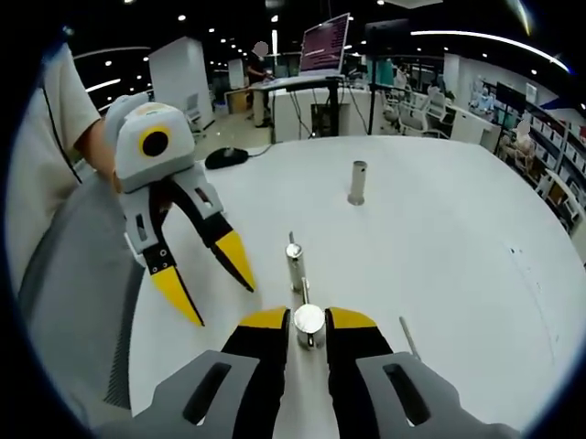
the depth at the spot at pixel (176, 352)? -> Close to 136 millimeters.
Tell me how far into the scene the spot at pixel (404, 111) sits, measured from the camera. -> 1764 millimeters.
Work out how far the spot at pixel (421, 88) is from the camera's viewpoint. -> I'd estimate 3565 millimeters.
distance camera the spot at pixel (416, 280) -> Close to 186 millimeters.
Which sits closer to the camera, the spot at pixel (193, 351) or the spot at pixel (405, 255), in this frame? -> the spot at pixel (193, 351)
